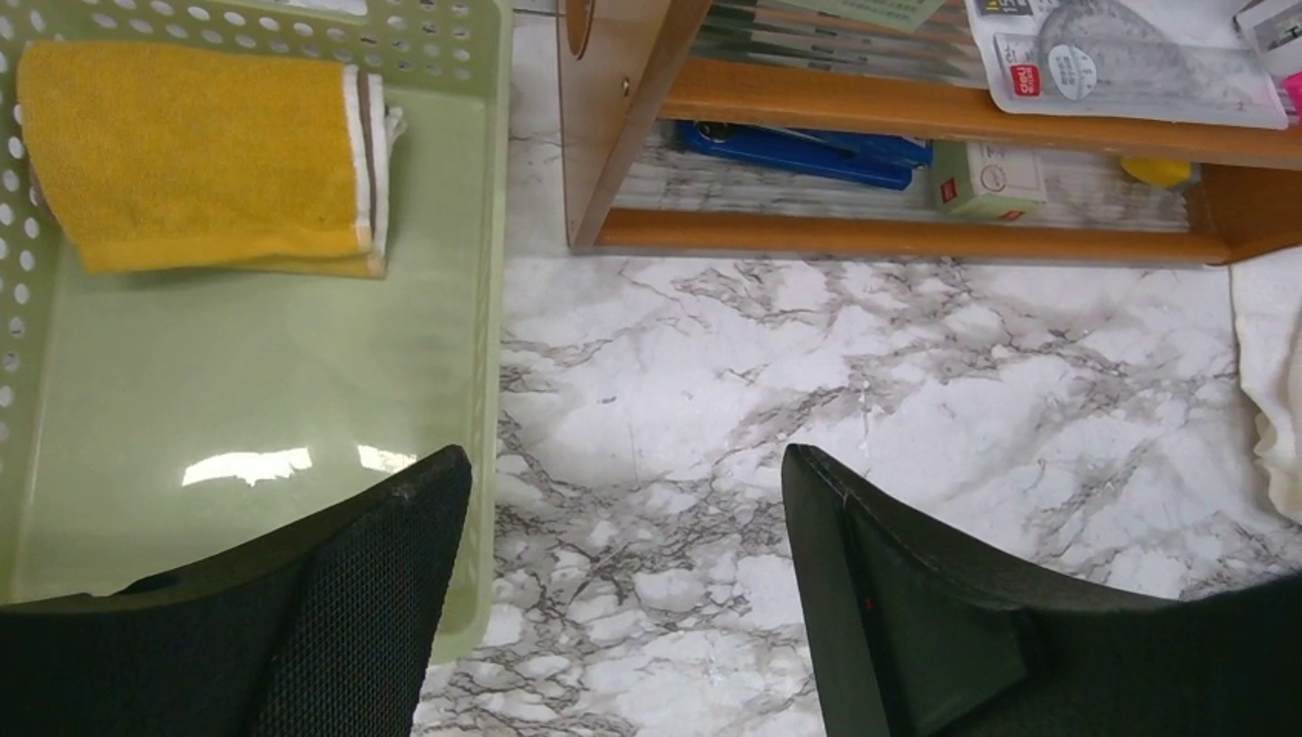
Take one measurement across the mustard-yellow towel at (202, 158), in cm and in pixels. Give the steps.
Physical size ≈ 9.3 cm
Edges: (201, 266), (204, 50)
Size in pixels = √((204 − 201)² + (266 − 50)²) = 216 px
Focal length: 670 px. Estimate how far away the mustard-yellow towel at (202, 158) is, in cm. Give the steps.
Depth = focal length × physical size ÷ size in pixels = 670 × 9.3 ÷ 216 = 28.8 cm
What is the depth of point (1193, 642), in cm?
4.2
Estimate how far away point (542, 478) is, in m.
0.354
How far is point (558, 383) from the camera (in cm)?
36.3
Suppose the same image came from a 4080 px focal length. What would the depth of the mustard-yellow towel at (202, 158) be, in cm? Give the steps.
Depth = focal length × physical size ÷ size in pixels = 4080 × 9.3 ÷ 216 = 175.7 cm
